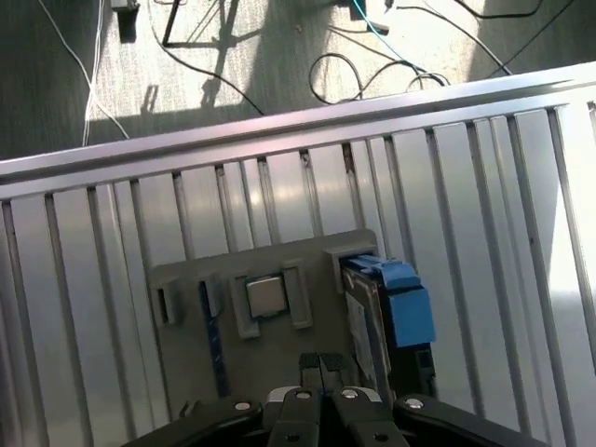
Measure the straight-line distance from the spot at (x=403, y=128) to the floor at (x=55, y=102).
1.257 m
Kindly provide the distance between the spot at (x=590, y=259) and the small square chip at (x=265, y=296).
0.310 m
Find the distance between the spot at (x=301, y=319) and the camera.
0.323 m
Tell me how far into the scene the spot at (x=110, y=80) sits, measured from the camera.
1.187 m
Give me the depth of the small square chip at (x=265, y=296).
0.322 m
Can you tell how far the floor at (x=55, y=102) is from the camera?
1.186 m
